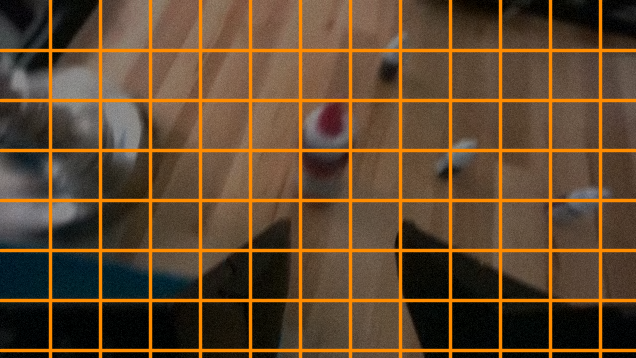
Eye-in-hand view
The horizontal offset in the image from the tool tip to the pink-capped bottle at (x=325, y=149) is 8 mm left.
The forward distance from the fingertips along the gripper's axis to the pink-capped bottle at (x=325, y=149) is 78 mm.
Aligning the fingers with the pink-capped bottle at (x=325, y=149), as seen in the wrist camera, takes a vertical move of 11 mm up.
